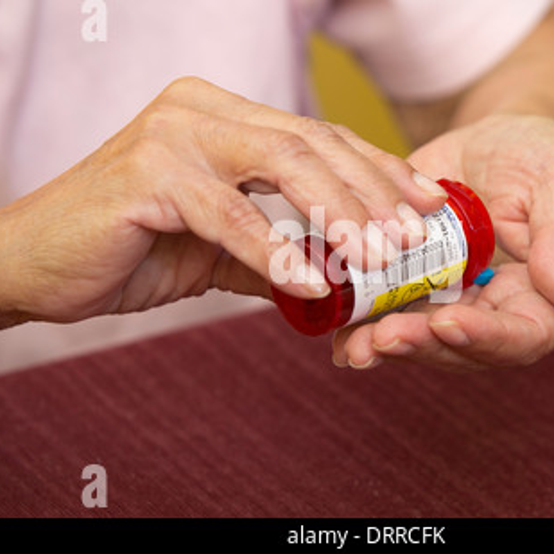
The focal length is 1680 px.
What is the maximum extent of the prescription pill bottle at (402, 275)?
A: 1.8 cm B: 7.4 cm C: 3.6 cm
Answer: B
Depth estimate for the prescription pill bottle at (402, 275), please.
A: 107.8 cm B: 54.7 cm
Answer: B
